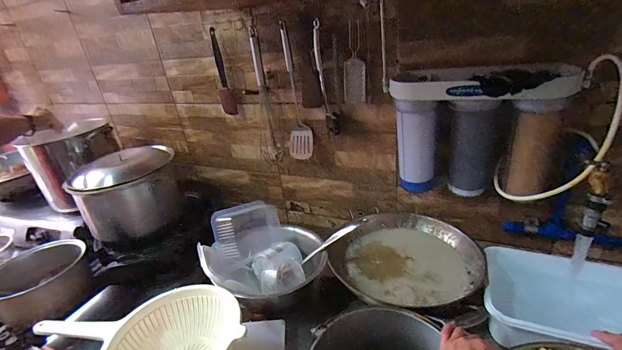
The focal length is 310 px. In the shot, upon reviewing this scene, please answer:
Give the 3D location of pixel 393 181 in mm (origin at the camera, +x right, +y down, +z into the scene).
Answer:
(237, 20, 901)

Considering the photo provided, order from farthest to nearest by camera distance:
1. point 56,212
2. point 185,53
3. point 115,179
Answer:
point 56,212
point 185,53
point 115,179

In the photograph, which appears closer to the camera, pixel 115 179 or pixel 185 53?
pixel 115 179

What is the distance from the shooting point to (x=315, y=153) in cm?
95.6

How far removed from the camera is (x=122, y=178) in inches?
35.07

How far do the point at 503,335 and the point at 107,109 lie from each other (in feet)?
4.819

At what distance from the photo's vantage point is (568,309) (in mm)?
652

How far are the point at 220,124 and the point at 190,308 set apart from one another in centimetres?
62.8

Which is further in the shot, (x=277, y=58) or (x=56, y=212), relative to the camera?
(x=56, y=212)

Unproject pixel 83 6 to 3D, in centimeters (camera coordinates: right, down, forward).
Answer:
(-76.4, -56.7, 105.6)

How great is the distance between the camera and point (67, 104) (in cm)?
132.7

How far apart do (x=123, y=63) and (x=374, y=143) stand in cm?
93.8

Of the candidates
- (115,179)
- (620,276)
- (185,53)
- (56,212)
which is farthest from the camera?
(56,212)

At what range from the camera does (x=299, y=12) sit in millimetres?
758

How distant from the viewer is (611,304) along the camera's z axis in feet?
2.082

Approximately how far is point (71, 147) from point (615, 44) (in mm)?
1402

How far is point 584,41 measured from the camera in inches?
21.19

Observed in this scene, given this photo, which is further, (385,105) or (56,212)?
(56,212)

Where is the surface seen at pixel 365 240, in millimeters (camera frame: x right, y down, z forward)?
(149, 179, 856)

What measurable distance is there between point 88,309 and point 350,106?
33.88 inches

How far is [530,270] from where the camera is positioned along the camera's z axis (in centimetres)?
70.4

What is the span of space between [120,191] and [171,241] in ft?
0.668

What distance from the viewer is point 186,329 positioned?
59.4cm
